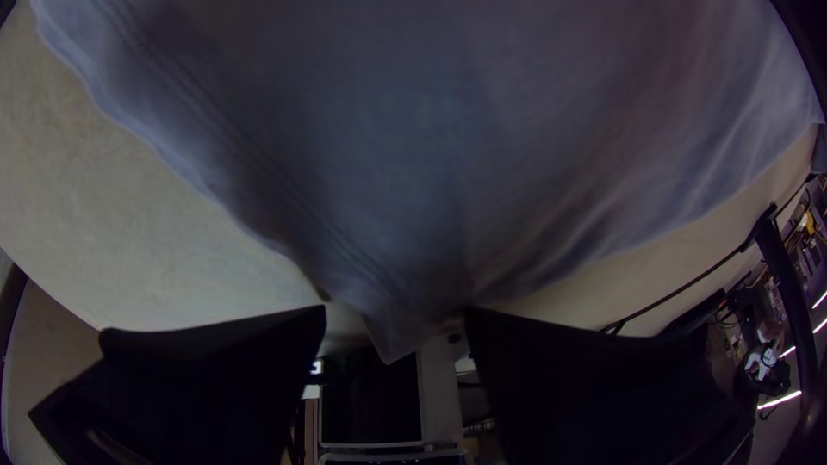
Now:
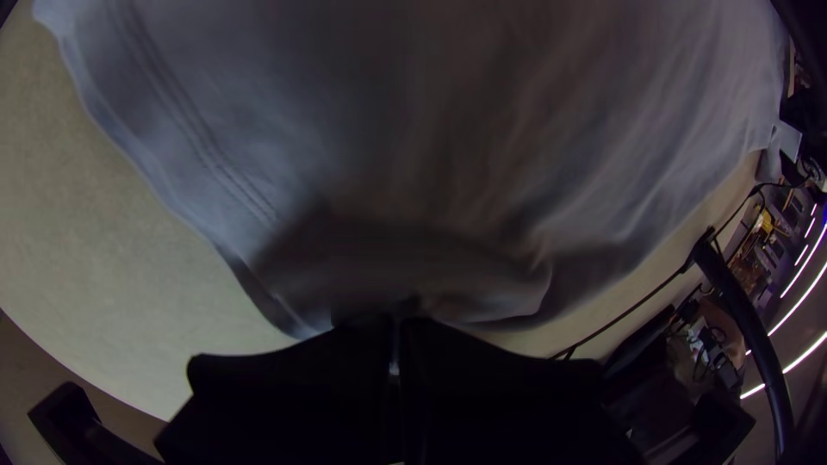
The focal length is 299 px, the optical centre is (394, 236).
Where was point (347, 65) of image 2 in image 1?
out of view
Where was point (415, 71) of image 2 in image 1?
out of view
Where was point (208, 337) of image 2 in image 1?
[186, 272]
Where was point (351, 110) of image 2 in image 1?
out of view
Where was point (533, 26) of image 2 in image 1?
out of view
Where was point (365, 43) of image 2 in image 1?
out of view
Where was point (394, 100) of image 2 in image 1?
out of view
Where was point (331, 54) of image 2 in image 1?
out of view
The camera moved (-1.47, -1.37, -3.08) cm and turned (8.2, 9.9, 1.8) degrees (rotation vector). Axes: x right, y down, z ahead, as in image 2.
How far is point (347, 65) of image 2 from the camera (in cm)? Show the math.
Match in image 1: out of view, so can't triangulate
Estimated depth ~ 5.4 cm
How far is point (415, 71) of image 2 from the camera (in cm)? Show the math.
Match in image 1: out of view, so can't triangulate
Estimated depth ~ 5.8 cm
